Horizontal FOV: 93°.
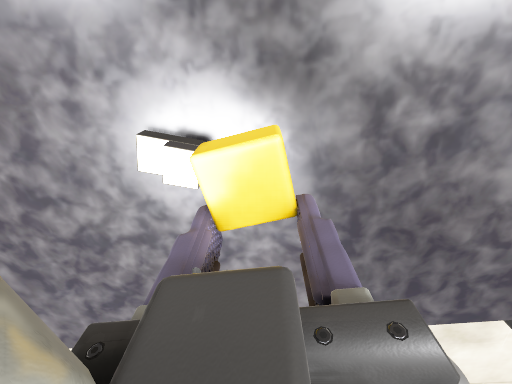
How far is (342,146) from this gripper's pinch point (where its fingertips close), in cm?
21.3

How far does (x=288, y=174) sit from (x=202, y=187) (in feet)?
0.154

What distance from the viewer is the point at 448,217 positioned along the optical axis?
36.5cm

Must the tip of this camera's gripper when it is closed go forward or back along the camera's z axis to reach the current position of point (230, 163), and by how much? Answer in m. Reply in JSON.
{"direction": "back", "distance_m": 0.032}

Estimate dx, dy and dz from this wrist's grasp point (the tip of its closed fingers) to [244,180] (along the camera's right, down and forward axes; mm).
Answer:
(-7, -23, -28)

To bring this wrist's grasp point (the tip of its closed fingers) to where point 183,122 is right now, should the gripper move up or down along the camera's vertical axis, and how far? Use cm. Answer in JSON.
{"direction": "up", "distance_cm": 10.6}

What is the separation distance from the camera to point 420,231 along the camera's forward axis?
1.239 ft

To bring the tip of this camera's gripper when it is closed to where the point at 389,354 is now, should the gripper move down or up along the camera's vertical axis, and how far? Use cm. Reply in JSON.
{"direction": "down", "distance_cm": 2.0}

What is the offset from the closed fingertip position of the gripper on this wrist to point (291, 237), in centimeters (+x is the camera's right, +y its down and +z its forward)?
(5.6, 5.6, 23.2)

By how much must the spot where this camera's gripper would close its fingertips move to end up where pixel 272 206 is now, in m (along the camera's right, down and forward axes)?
(0.008, -0.009, -0.021)

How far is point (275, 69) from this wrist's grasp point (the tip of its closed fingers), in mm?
203

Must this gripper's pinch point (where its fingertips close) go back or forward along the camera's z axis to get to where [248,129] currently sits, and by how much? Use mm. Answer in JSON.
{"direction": "forward", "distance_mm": 156}

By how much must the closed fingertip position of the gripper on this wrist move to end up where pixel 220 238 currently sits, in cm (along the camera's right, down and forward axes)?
(-2.4, 1.3, 0.1)

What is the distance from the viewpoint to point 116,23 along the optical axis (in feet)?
0.870

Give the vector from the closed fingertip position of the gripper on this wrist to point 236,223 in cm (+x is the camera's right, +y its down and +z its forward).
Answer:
(-1.2, 0.2, -1.5)

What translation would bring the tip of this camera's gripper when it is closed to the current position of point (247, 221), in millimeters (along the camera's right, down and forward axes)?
(-6, 0, -16)

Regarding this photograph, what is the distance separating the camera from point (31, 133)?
0.323 metres

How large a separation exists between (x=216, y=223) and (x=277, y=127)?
0.065m

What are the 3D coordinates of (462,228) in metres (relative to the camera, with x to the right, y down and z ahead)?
(0.317, 0.056, 0.373)

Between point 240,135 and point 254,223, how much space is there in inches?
2.02
